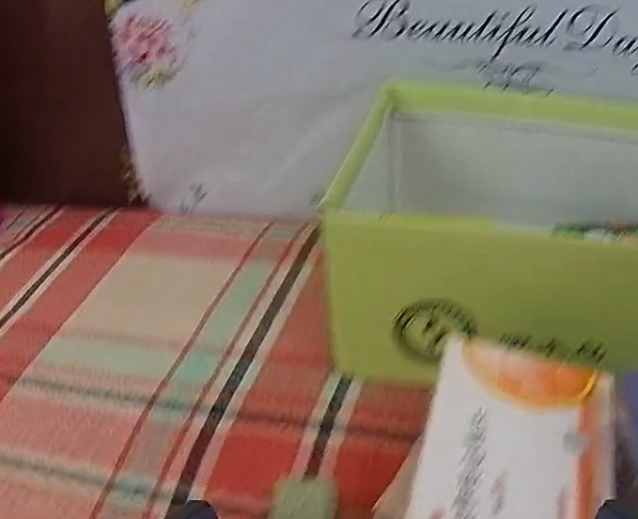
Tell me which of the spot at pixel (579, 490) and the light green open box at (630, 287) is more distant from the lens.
The light green open box at (630, 287).
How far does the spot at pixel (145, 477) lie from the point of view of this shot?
11.1 in.
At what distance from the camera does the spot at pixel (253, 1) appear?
15.4 in.
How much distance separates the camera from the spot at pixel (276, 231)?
17.5 in.
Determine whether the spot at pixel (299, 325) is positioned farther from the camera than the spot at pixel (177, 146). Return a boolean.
False
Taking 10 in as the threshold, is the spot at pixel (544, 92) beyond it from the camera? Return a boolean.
True
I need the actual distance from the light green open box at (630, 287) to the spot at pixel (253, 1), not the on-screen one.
10.5 in.
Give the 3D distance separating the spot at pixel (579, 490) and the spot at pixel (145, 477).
7.0 in.
